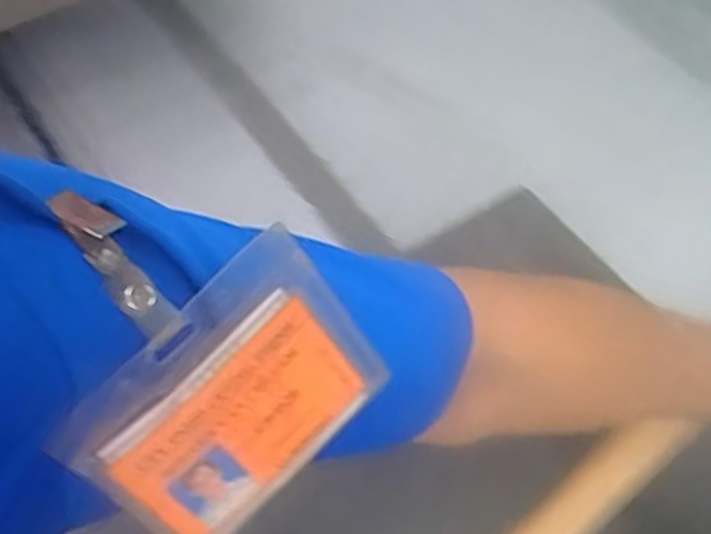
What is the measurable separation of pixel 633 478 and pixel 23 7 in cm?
131.5

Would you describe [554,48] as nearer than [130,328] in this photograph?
No

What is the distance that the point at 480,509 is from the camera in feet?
2.82

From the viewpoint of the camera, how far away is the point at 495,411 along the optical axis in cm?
37.8

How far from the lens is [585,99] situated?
6.416 ft

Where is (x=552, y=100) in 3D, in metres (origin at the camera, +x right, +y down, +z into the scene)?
(0.486, -0.410, 1.955)

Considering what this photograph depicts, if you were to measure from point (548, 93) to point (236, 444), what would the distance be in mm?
1825

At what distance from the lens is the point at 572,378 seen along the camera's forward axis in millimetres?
383

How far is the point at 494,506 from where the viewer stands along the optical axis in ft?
2.81

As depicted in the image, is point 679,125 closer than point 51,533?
No

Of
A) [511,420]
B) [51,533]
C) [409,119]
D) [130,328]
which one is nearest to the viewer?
[130,328]

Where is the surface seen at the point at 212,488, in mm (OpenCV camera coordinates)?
(-49, 76, 267)

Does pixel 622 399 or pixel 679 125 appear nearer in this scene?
pixel 622 399

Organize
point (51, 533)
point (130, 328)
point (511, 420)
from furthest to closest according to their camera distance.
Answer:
point (511, 420)
point (51, 533)
point (130, 328)

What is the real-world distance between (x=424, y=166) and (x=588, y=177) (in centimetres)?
42.2

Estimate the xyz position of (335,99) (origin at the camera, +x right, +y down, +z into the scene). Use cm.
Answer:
(-4.9, -40.4, 188.7)

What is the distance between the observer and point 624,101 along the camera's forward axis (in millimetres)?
1963

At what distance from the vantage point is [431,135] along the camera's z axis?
1867mm

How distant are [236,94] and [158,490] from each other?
172.6 centimetres

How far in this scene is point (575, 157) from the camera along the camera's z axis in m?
1.95

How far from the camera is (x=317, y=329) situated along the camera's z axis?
0.27 meters

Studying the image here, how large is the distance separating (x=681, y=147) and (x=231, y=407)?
6.287ft
